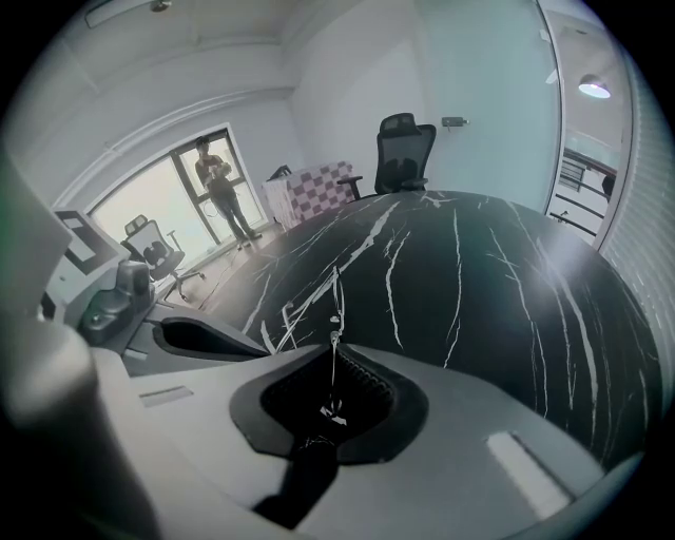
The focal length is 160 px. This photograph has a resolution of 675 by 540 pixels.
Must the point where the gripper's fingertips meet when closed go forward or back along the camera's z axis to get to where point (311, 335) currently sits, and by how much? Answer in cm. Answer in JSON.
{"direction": "forward", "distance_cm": 5.2}

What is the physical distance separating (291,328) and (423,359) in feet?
0.455

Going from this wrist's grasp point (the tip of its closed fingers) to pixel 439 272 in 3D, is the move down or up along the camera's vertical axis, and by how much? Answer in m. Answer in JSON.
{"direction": "up", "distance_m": 0.044}

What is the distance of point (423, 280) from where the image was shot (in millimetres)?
179

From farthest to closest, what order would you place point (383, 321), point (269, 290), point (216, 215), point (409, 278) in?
point (216, 215) → point (269, 290) → point (409, 278) → point (383, 321)

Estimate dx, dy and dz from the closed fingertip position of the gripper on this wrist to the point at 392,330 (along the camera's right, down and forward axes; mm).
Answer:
(61, 10, 36)

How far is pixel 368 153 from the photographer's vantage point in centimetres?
159.7

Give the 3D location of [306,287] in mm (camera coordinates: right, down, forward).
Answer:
(-44, 31, 219)

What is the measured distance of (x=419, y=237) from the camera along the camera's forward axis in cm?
24.6

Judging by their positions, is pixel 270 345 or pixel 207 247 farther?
pixel 207 247

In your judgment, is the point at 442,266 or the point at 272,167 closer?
the point at 442,266

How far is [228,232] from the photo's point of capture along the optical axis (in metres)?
2.415

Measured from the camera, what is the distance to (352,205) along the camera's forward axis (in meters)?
0.440

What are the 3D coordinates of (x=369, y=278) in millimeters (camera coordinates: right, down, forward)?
(42, 17, 203)

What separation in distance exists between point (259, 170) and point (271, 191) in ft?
4.234

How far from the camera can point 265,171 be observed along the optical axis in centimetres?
228.0

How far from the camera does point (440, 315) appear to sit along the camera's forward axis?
139 mm

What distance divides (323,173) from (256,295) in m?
1.235

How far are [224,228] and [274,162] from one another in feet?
4.651

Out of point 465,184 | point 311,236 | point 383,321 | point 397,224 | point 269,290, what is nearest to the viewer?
point 383,321

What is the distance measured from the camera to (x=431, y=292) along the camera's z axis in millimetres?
162

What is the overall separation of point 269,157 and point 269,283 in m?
2.881

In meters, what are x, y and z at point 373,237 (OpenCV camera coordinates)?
(0.065, -0.050, 0.277)

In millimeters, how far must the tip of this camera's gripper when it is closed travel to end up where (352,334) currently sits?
51

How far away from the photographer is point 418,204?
1.156 feet

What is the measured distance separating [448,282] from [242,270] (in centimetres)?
36.0

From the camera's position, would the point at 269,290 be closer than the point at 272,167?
Yes
